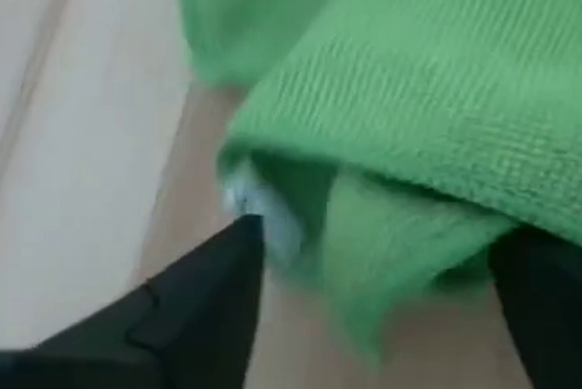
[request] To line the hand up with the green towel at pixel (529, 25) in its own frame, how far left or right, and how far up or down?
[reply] right by 2.7 cm; up by 4.2 cm
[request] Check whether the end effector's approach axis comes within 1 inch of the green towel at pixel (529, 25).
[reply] no
